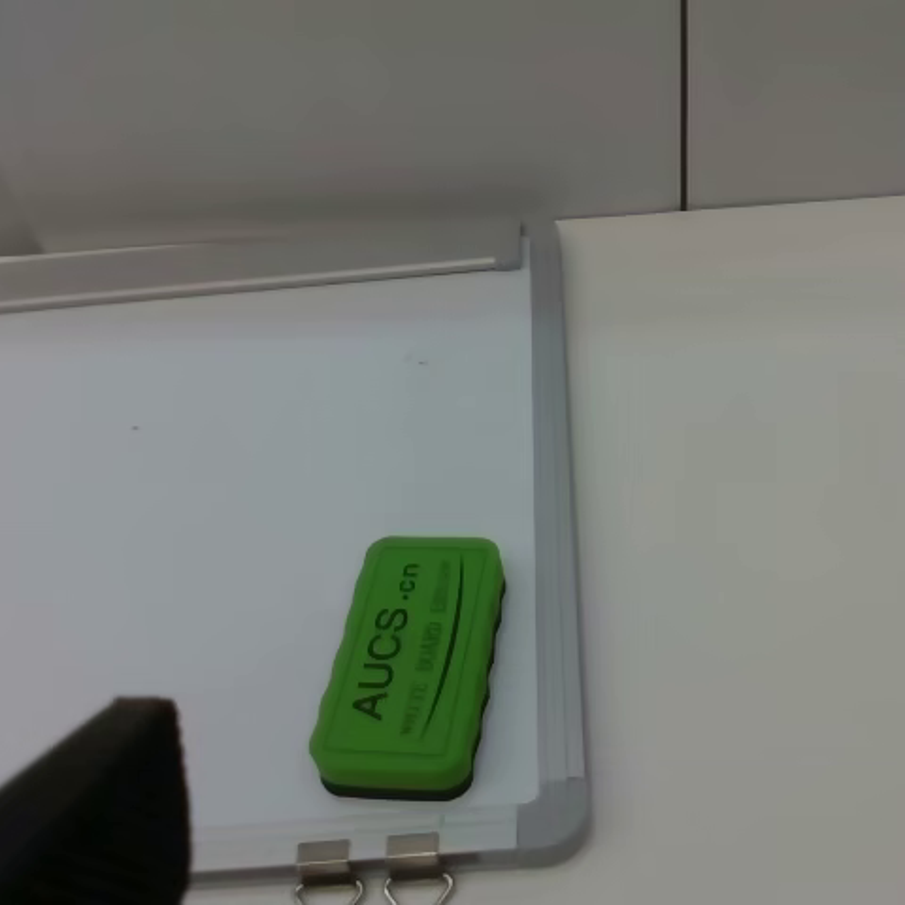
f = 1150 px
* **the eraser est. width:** 6 cm
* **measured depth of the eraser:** 42 cm
